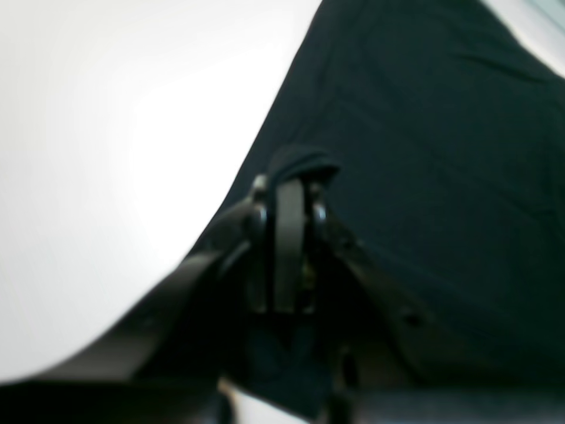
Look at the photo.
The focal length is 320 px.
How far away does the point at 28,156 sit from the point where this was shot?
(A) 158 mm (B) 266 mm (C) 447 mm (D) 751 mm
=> A
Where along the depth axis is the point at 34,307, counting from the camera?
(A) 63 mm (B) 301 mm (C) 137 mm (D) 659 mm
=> C
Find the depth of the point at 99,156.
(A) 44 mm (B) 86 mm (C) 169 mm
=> C
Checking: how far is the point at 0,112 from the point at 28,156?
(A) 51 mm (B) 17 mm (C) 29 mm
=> C
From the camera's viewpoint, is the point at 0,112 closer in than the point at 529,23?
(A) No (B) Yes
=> B
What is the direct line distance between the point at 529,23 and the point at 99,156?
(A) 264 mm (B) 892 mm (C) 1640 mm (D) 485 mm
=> D
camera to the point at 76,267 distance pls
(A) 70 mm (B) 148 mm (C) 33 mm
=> B
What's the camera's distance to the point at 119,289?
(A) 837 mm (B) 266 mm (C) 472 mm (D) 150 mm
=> D
